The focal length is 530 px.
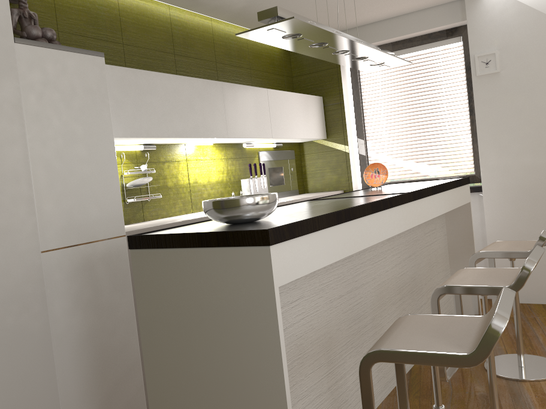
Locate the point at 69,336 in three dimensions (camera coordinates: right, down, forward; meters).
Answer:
(-1.01, 0.66, 2.62)

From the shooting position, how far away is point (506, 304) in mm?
1603

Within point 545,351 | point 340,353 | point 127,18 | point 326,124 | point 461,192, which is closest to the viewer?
point 340,353

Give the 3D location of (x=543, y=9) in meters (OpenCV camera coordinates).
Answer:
(2.15, -1.56, 4.26)

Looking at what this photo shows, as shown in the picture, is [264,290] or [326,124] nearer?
[264,290]

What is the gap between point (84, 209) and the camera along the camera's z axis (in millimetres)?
2734

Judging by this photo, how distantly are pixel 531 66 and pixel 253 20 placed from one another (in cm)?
233

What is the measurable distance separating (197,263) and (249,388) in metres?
0.47

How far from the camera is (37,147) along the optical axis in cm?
253

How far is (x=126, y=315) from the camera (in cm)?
293

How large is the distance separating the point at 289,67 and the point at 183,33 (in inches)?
65.9

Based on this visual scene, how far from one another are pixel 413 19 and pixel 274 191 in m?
2.06

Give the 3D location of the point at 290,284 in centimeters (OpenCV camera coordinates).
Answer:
(7, 33, 222)

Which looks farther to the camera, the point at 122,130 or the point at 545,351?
the point at 545,351

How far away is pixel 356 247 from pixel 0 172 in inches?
63.8

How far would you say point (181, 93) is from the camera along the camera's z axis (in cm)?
363

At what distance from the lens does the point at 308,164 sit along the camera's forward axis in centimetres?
564

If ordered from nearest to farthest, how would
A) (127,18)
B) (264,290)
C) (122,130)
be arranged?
(264,290), (122,130), (127,18)

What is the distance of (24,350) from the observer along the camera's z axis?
2.41 meters

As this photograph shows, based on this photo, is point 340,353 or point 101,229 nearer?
point 340,353

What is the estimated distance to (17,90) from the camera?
246 cm

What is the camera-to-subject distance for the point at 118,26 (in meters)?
3.63

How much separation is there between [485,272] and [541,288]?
91.3 inches
